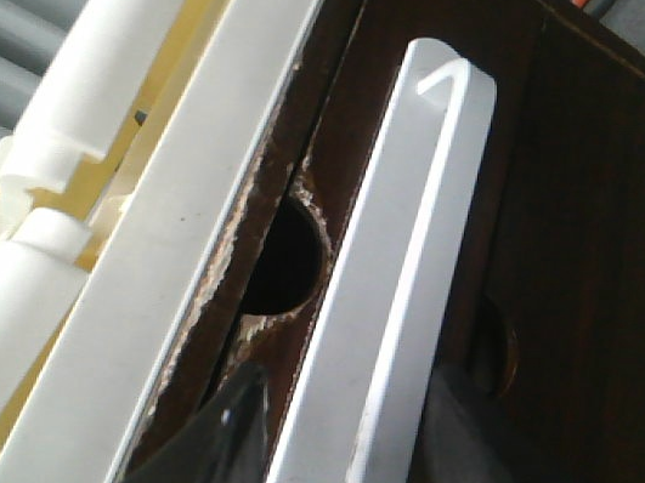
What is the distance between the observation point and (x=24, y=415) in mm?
156

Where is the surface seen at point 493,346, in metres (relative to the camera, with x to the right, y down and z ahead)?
(0.061, 0.037, 0.210)

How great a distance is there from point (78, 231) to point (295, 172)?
0.067m

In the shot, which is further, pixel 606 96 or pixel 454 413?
pixel 606 96

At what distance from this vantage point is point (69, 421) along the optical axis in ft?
0.522

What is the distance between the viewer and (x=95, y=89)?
18.4 centimetres

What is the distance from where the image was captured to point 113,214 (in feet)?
0.600

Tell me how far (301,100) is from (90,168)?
70 millimetres

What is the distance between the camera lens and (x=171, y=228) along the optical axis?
181 mm

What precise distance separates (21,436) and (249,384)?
8.7 centimetres

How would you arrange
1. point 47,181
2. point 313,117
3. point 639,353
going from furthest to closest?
1. point 639,353
2. point 313,117
3. point 47,181

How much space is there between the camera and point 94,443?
0.525 ft

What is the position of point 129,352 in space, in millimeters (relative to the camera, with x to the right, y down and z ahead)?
(-53, 31, 168)

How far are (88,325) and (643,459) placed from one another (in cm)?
20.2

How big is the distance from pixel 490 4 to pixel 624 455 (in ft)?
0.609

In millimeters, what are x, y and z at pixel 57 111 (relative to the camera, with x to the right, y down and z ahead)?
(-77, -38, 180)

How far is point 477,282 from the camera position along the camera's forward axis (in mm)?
210

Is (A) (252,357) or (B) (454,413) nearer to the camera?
(B) (454,413)

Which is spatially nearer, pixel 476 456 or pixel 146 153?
pixel 476 456

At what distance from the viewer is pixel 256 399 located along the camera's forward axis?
100mm

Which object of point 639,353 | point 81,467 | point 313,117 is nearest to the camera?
point 81,467

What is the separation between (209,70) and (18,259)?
81 mm

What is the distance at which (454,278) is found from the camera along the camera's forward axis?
20.7cm
